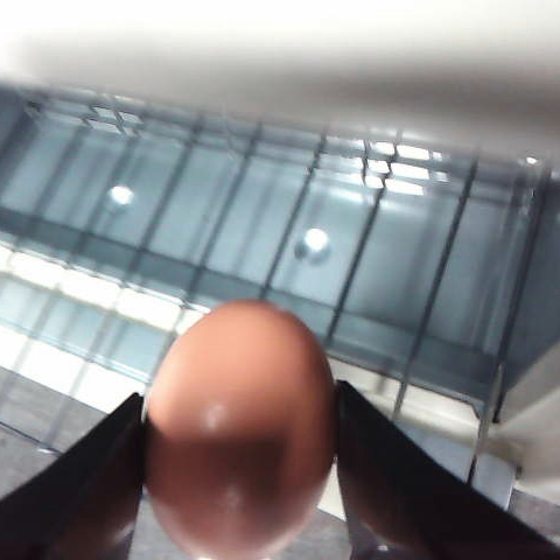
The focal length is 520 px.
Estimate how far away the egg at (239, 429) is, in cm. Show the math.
Real span ≈ 3.8 cm
Opposite edges: (147, 429), (334, 429)
Span in pixels = 334 - 147 = 187 px
Depth = focal length × real span / span in pixels = 520 × 3.8 / 187 = 10.6 cm
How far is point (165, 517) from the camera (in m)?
0.107
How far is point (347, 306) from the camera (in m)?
0.206
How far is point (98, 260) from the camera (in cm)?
22.6
